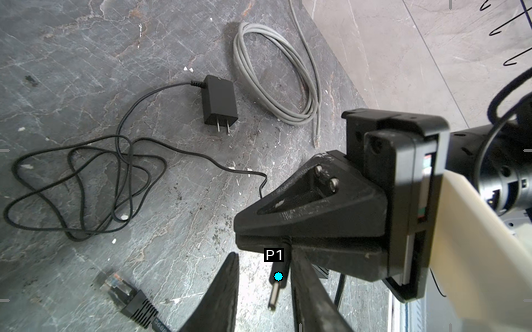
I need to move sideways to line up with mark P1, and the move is 0.7cm to the right.
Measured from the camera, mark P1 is 8.2cm away.
